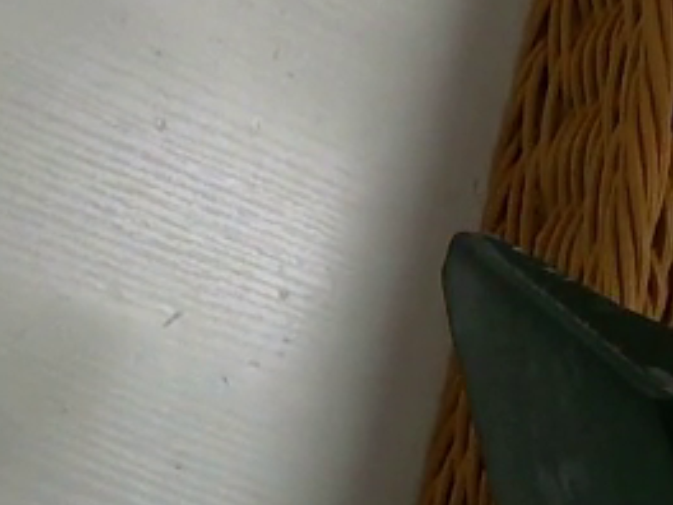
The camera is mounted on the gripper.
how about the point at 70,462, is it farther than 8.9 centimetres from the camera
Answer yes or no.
yes

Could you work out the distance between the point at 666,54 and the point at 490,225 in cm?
Approximately 6.4 centimetres.

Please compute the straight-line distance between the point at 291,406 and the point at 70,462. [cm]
The distance is about 5.5 centimetres.

